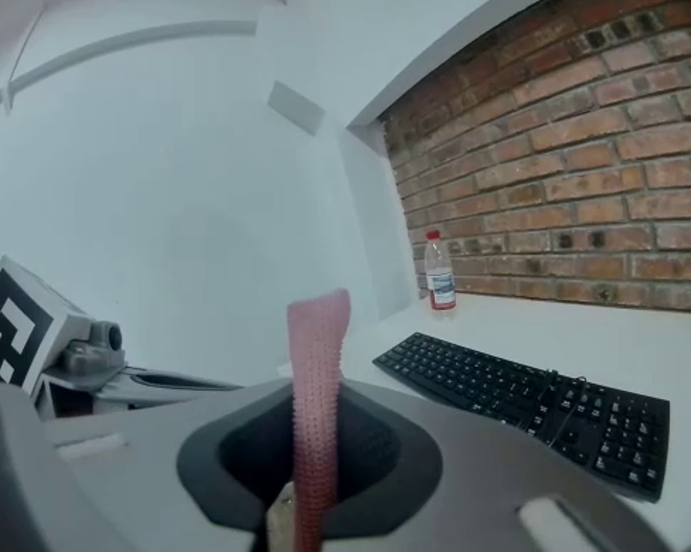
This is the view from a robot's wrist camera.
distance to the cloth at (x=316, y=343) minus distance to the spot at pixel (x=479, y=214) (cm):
-47.7
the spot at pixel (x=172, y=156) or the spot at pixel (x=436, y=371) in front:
spot at pixel (x=436, y=371)
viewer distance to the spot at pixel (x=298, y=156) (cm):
73.1
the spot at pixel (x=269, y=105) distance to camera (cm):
67.2
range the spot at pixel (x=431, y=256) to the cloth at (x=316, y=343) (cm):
48.7
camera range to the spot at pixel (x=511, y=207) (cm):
48.0
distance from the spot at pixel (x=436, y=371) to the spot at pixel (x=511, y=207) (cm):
46.4
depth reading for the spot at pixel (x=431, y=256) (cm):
51.4
